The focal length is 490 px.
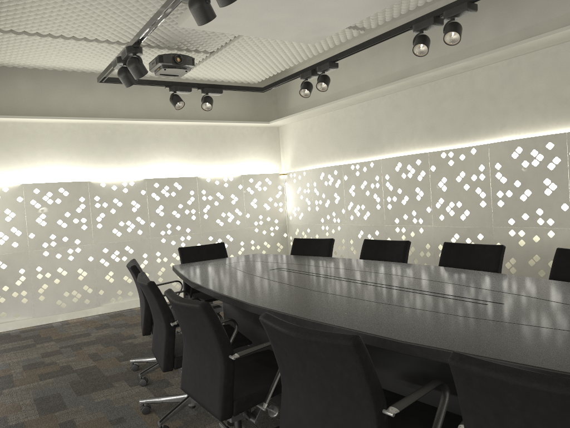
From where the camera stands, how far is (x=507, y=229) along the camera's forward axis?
377 centimetres

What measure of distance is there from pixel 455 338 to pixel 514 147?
261 cm

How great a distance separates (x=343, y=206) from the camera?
17.6 feet

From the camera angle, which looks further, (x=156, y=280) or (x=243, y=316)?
(x=156, y=280)

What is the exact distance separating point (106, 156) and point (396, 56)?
317 centimetres

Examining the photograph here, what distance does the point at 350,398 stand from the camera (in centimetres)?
131

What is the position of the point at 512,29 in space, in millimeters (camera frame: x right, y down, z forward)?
(1691, -1368, 3670)

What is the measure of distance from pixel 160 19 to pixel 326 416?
6.92 feet

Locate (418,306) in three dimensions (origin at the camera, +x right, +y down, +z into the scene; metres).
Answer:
(0.51, 0.36, 1.90)

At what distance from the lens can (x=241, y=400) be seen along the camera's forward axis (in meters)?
1.85

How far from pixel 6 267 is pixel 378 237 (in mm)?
3586

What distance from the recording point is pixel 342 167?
17.5 ft

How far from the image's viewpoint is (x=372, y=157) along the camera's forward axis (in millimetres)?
5042

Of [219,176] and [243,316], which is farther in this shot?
[219,176]

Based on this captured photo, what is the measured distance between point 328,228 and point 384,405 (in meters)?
4.39

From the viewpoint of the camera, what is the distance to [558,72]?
3.41m

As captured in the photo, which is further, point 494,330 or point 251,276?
point 251,276

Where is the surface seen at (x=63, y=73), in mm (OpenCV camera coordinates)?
(-2283, -1446, 5080)

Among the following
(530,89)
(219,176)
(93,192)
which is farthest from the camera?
(219,176)

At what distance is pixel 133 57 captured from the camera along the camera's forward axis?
2918mm

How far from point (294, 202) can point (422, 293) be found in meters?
4.11

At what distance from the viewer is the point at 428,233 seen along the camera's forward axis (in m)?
4.41

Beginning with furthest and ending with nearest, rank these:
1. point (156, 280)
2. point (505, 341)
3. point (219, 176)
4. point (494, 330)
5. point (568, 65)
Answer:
point (219, 176) > point (156, 280) > point (568, 65) > point (494, 330) > point (505, 341)
